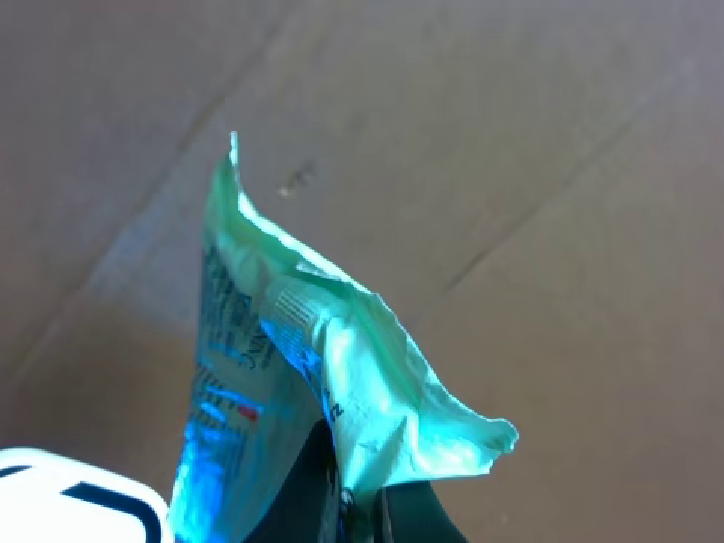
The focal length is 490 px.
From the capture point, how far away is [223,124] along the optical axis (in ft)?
0.658

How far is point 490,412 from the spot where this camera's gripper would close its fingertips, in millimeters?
233

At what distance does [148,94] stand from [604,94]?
7.63 inches

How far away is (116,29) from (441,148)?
13.7cm

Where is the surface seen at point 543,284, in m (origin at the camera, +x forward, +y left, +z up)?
(0.266, -0.099, -0.007)

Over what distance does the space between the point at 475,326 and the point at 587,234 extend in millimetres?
76

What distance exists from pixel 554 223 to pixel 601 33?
0.088m

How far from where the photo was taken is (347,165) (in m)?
0.217

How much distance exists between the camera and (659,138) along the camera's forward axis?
9.10 inches

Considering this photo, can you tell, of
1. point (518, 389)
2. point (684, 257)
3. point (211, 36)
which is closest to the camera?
point (211, 36)

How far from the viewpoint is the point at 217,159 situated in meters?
0.207

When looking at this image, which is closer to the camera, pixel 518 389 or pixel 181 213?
pixel 181 213

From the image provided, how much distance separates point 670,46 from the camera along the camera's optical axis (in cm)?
21.0

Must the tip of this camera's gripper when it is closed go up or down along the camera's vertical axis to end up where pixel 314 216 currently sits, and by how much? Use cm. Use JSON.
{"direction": "up", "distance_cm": 6.0}

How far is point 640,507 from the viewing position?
38.4 cm

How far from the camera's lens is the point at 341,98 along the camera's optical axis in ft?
0.664

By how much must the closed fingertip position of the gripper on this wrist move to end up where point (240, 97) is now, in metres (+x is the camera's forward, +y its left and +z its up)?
(0.102, 0.049, 0.105)

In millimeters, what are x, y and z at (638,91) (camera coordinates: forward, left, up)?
(218, -125, 81)

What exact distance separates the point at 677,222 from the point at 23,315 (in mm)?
331

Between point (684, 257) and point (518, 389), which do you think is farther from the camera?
point (518, 389)

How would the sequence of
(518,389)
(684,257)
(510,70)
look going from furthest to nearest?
(518,389), (684,257), (510,70)

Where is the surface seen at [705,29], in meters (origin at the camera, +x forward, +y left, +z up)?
(0.209, -0.149, 0.105)

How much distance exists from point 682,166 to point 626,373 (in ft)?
0.444

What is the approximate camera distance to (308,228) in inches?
9.01

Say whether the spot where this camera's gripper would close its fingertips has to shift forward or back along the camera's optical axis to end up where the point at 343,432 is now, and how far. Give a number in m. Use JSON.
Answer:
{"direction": "back", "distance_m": 0.018}

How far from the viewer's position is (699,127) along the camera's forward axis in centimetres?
23.2

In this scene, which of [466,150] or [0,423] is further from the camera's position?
[0,423]
